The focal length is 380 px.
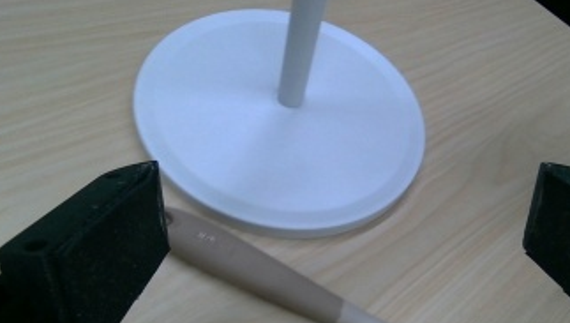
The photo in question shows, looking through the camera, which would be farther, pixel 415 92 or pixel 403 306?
pixel 415 92

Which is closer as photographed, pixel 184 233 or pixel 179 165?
pixel 184 233

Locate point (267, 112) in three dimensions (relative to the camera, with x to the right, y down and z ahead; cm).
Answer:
(-1.2, -3.4, 27.0)

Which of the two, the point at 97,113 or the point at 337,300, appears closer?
the point at 337,300

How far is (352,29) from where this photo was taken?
14.48 inches

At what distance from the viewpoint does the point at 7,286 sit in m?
0.06

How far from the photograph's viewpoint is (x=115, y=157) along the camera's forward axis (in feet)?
0.80

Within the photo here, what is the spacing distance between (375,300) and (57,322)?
0.597ft

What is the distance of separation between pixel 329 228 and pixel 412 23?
0.890 ft

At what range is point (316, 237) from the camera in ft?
0.76

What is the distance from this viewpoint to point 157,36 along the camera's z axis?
0.31 metres

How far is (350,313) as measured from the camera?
0.19 meters

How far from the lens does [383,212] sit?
0.25 metres

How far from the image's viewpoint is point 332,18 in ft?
1.22

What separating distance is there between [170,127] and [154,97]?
2.7 cm

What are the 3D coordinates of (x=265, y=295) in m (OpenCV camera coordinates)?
(-0.010, 0.071, 0.200)

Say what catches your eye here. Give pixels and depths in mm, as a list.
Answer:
- slotted turner (255,270): 200 mm

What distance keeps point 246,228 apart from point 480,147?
0.680 feet
